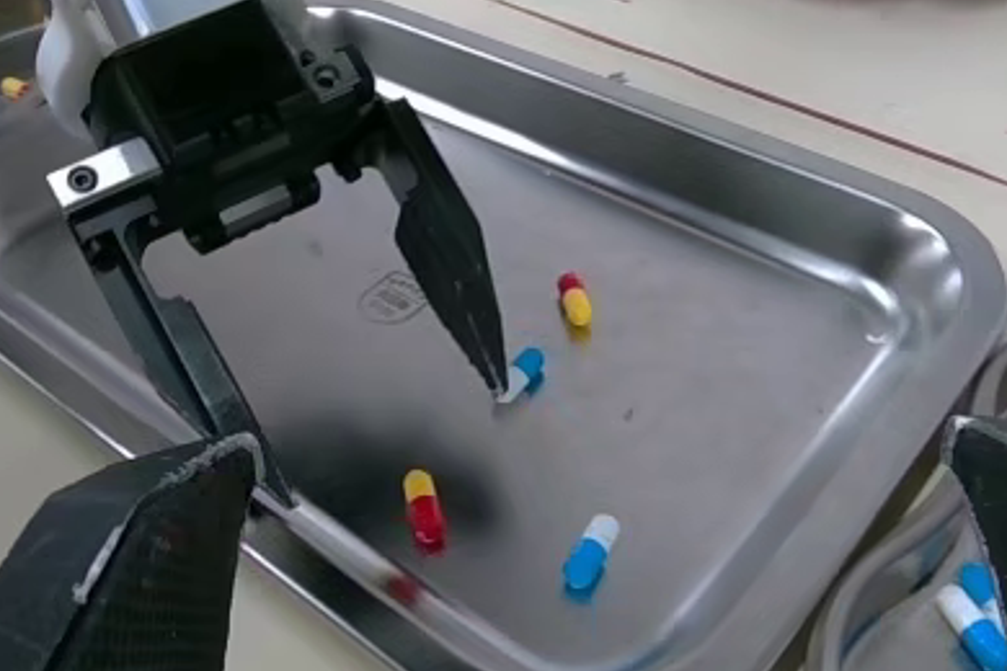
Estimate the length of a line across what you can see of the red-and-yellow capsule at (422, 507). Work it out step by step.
Real size ≈ 2.1 cm
Endpoints: (412, 470), (434, 550)
Size in the image = √((434 - 412)² + (550 - 470)²) = 83 px
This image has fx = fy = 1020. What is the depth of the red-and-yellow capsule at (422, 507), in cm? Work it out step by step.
Depth = focal length · real size / size in the image = 1020 · 2.1 / 83 = 25.8 cm
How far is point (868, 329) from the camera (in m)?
0.291
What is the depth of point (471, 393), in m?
0.282
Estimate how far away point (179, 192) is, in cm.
22.8
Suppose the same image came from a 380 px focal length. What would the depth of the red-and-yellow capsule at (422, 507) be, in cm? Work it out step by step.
Depth = focal length · real size / size in the image = 380 · 2.1 / 83 = 9.6 cm
